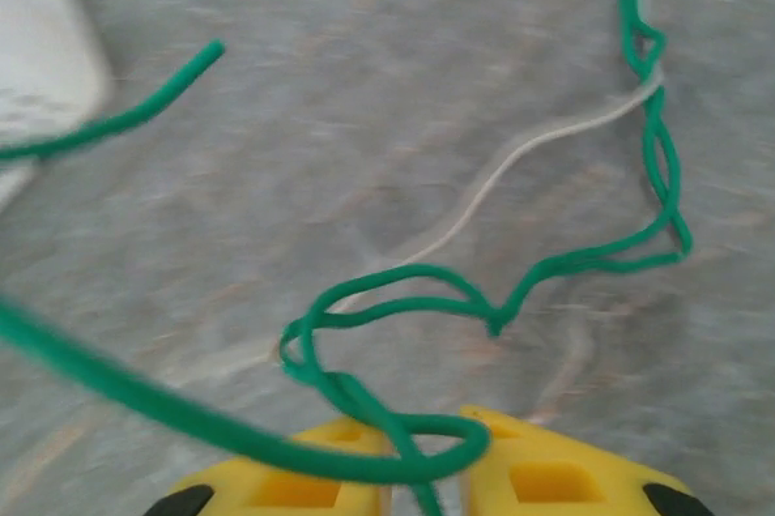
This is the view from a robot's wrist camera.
**Across and up/down, how far is the white basket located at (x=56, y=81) from where the TCP is pointing? Answer in millimeters.**
left: 157 millimeters and up: 38 millimeters

**How far forward until the jaws are level with the white basket? Answer in millimeters.**
154 millimeters

